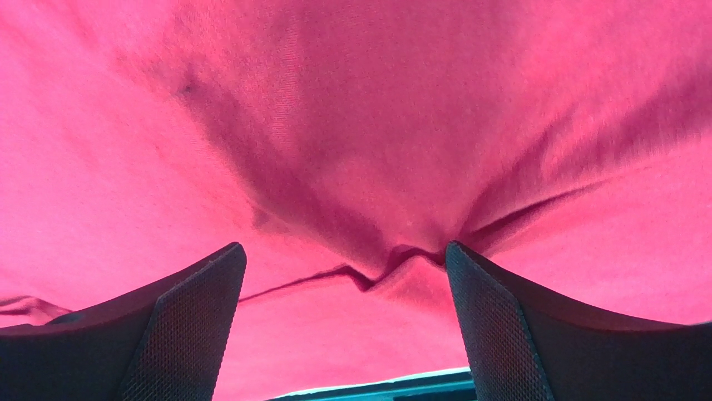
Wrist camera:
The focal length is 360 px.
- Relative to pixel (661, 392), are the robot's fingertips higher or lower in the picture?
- Higher
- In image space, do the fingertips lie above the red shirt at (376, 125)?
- No
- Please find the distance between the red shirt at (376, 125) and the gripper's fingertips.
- Around 54 mm
